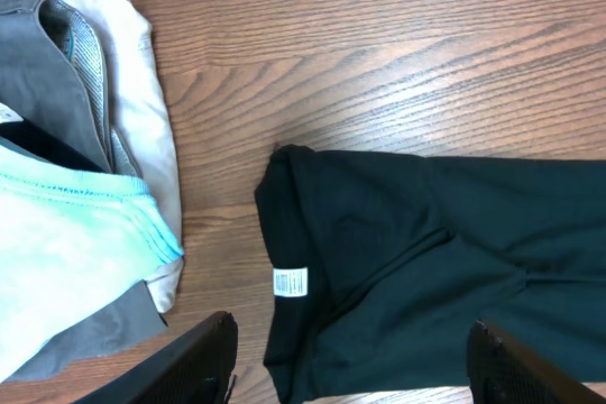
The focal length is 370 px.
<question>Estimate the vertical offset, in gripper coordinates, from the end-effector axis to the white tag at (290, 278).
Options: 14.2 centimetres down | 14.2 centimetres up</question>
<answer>14.2 centimetres down</answer>
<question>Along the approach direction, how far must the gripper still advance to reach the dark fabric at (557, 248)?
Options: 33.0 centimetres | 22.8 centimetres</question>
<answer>22.8 centimetres</answer>
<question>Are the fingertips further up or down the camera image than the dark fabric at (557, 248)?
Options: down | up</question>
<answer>down</answer>
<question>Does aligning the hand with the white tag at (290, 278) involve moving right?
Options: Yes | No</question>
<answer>No</answer>
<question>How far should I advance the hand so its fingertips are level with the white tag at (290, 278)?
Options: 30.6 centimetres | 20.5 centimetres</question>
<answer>20.5 centimetres</answer>
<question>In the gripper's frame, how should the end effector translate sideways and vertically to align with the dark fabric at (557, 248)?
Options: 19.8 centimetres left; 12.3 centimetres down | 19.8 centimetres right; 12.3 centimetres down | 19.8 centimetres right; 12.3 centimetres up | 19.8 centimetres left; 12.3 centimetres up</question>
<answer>19.8 centimetres right; 12.3 centimetres down</answer>
